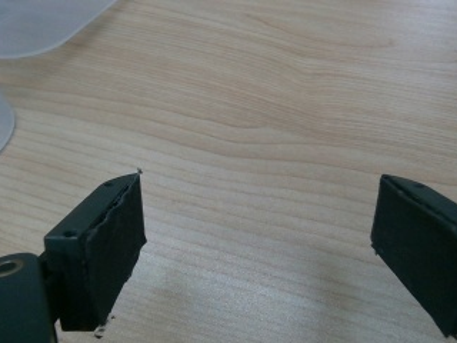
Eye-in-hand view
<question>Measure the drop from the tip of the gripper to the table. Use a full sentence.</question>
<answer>The fingertips are 2.2 cm off the table.</answer>
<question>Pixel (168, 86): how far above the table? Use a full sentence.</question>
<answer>Pixel (168, 86) is 0.0 cm above the table.</answer>
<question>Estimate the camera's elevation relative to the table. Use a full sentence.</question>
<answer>The camera is 12.1 cm above the table.</answer>
